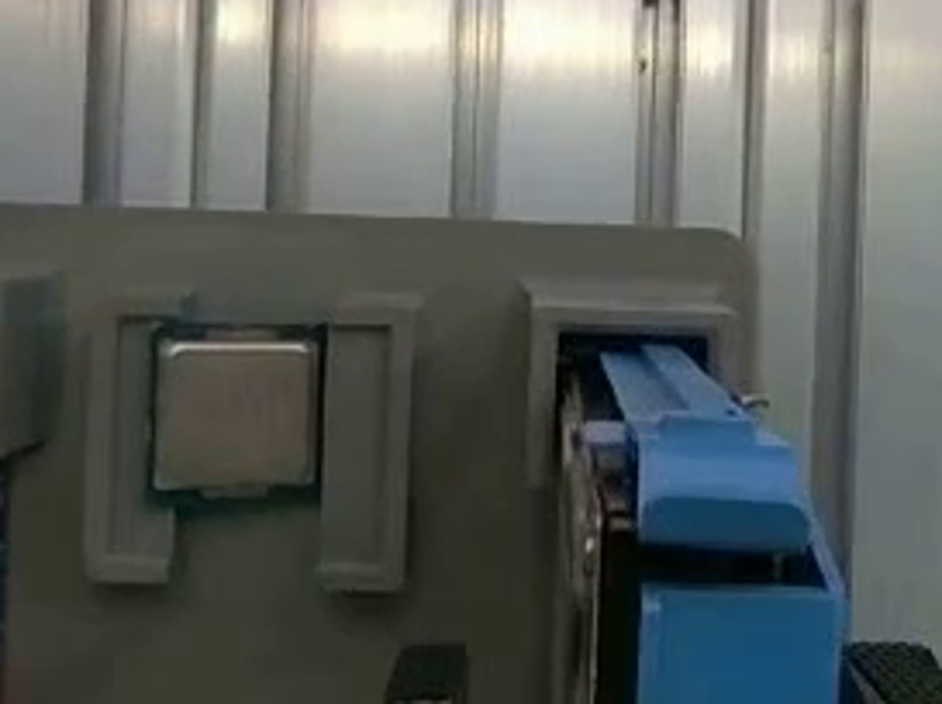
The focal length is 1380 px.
width of the small grey chip-like square in scene: 0.032 meters.
the small grey chip-like square camera range: 0.277 meters.
